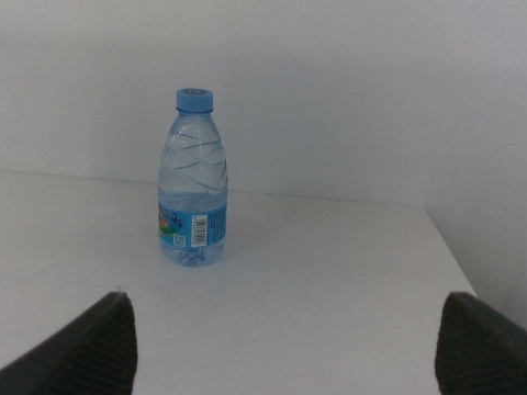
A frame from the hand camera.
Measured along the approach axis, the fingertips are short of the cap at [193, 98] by 32.7 cm.
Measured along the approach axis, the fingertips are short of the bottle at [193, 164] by 32.3 cm.
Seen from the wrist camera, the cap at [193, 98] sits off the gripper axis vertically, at 0.3 cm up.
